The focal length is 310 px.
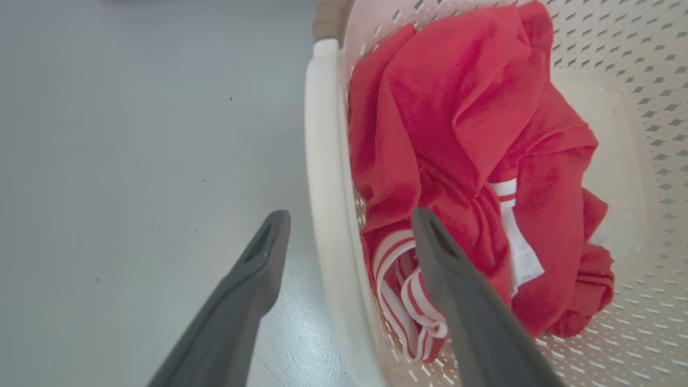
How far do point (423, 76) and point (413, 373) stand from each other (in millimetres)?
152

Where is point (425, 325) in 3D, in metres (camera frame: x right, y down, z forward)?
(0.043, 0.071, 0.165)

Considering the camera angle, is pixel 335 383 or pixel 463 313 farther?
pixel 335 383

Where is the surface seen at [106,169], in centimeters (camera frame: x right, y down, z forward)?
(-18.8, -1.9, 24.2)

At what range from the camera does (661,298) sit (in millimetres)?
205

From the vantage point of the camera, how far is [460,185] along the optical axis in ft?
0.540

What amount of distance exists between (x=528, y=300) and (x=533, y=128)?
99mm

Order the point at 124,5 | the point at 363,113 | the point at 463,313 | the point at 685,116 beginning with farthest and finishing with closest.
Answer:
the point at 124,5 > the point at 685,116 > the point at 363,113 > the point at 463,313

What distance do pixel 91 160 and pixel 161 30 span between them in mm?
119

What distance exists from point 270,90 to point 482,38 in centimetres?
16.1

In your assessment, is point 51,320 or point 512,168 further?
point 51,320

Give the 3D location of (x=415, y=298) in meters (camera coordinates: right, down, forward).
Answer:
(0.040, 0.058, 0.171)

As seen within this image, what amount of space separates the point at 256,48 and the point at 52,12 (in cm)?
17.8

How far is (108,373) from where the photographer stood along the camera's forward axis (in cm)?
24.1

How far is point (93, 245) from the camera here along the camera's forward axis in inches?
9.51

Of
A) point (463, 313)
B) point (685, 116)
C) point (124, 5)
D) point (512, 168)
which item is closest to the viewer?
point (463, 313)

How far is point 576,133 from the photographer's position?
162mm

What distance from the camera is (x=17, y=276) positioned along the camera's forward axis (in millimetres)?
242

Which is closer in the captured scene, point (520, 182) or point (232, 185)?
point (520, 182)

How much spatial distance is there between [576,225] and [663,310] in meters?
0.108

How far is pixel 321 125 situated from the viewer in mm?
91

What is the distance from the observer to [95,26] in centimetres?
24.1

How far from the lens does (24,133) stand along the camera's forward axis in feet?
0.793
